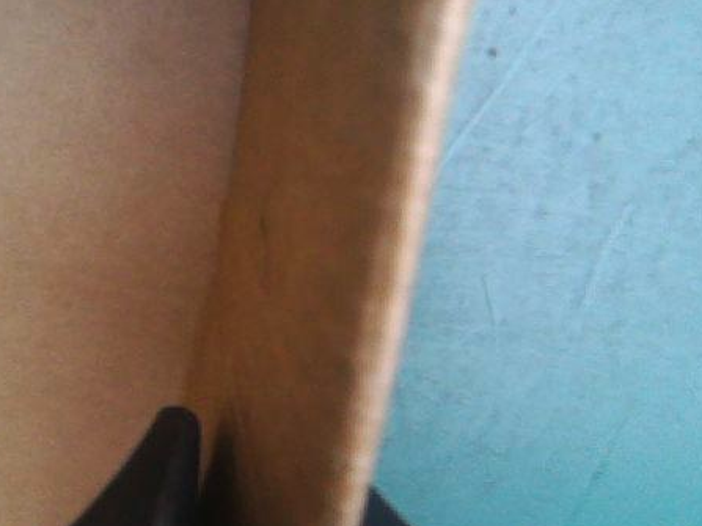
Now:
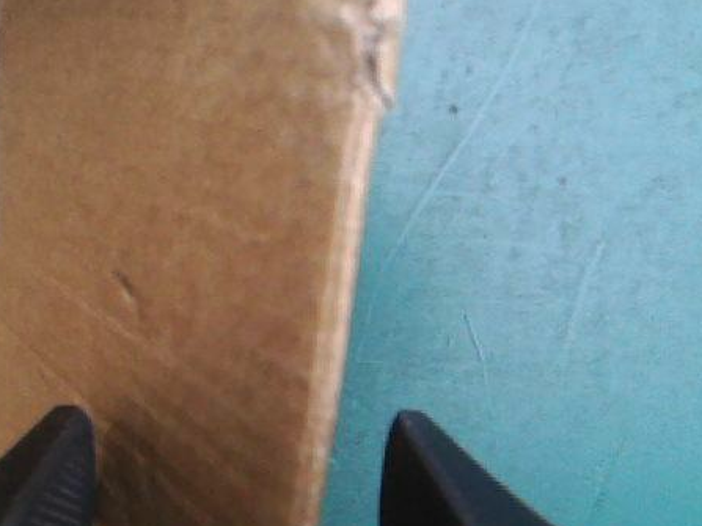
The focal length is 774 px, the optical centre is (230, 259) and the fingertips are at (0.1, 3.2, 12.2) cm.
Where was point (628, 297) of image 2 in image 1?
[650, 263]
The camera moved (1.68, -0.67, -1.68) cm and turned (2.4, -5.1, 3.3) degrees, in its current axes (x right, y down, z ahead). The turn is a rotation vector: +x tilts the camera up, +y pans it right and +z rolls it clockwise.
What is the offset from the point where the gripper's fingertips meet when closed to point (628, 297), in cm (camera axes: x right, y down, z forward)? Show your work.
In image 1: (650, 263)
Lens distortion: small
Corrected for the turn = (650, 263) rotated by (-2.4, 5.1, -3.3) degrees = (745, 269)
Shift in x = 745 - 628 = 117 px
Pixels from centre = 745 - 230 = 515 px
Depth = (focal length · move right - pixels from centre · move ahead) / shift = (774 · 1.68 - 515 · (-1.68)) / 117 = (1300.32 - (-865.2)) / 117 = 2165.52 / 117 = 18.5 cm
Right of the camera = (x - centre x) · depth / focal length = (628 - 230) · 18.5 / 774 = 9.5 cm
Down from the camera = (y - centre y) · depth / focal length = (297 - 259) · 18.5 / 774 = 0.9 cm
Offset = (right, down, depth) - fingertips = (9.5, 0.9, 18.5) - (0.1, 3.2, 12.2) = (9.4, -2.3, 6.3) cm
Would the fingertips close on that exact spot? no
